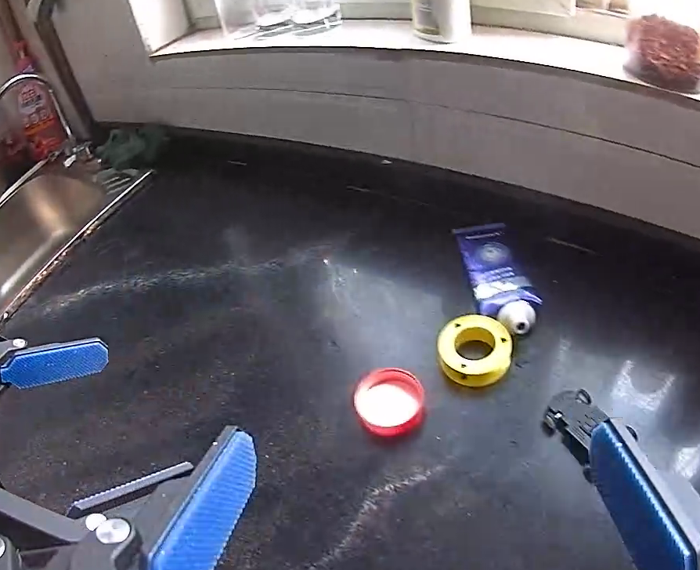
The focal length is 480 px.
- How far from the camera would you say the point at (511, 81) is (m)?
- 0.374 m
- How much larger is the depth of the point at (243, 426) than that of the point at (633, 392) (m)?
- 0.057 m
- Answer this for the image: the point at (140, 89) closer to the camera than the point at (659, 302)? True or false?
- false
